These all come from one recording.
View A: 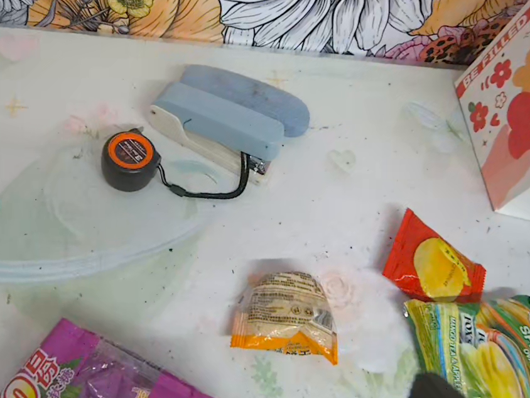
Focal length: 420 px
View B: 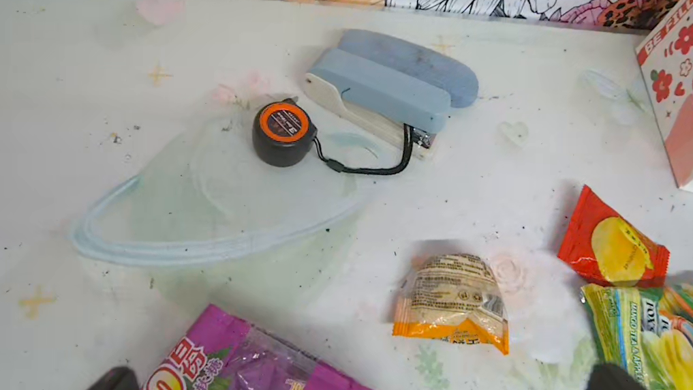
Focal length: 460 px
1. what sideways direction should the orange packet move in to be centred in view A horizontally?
left
